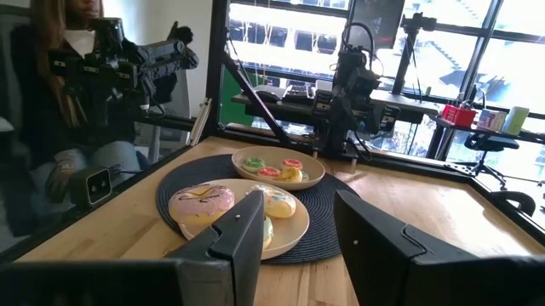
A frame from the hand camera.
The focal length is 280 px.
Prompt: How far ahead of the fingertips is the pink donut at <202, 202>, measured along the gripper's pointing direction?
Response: approximately 7.9 inches

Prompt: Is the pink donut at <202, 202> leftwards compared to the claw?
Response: yes

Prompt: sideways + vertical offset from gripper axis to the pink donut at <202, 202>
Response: 4.1 inches left, 4.7 inches down

